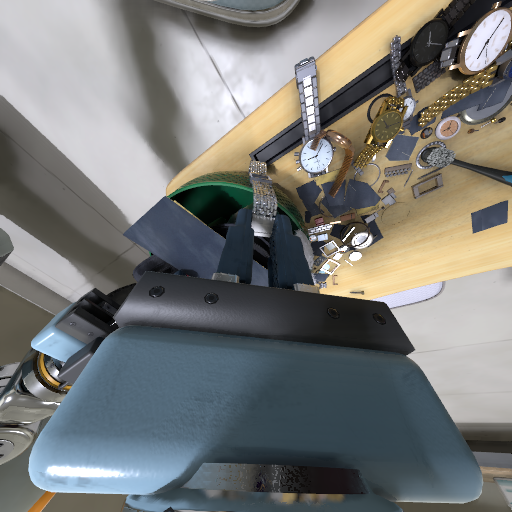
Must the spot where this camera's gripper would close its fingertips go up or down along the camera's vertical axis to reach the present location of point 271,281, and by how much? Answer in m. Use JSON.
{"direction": "down", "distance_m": 0.041}

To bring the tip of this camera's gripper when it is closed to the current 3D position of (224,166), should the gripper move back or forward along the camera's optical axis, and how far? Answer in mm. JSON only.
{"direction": "forward", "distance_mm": 98}

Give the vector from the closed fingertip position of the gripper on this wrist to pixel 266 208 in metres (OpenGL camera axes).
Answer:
(0.004, 0.013, 0.010)

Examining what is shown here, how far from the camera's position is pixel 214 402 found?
0.131ft

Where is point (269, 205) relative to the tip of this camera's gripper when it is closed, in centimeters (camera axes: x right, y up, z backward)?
(0.6, 1.5, 1.0)

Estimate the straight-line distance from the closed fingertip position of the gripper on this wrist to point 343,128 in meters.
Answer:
0.166

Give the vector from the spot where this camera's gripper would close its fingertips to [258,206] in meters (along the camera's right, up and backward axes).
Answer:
(-0.003, 0.014, 0.011)

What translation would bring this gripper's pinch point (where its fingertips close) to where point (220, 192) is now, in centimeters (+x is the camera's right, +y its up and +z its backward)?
(-5.7, 7.0, -11.8)

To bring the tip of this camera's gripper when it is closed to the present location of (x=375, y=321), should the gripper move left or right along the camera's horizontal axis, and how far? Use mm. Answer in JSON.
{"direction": "right", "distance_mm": 39}

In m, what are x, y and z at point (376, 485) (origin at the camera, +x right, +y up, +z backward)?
(0.024, -0.045, -0.036)

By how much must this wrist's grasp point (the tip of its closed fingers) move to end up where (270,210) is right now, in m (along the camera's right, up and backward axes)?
(0.007, 0.011, 0.009)

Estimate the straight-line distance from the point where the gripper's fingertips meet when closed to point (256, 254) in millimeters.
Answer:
85

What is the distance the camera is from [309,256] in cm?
21.3

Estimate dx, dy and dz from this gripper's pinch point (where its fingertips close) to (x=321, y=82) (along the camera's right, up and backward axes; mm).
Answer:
(64, 156, -38)

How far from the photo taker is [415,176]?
22.9cm

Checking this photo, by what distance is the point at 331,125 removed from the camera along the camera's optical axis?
0.686 feet

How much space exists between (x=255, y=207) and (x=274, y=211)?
15mm

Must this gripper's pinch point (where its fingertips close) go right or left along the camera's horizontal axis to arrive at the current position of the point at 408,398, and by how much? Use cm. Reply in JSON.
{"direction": "right", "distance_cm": 3.5}
